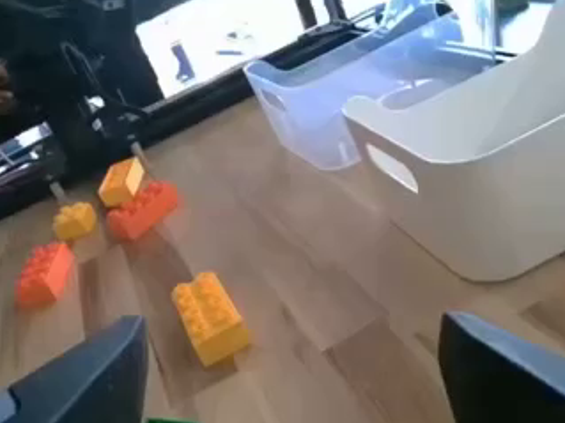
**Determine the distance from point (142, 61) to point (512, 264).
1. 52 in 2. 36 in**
2. 36 in

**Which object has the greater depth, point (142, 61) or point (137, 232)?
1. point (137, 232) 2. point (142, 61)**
2. point (142, 61)

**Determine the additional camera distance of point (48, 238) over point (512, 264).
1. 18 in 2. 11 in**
2. 11 in

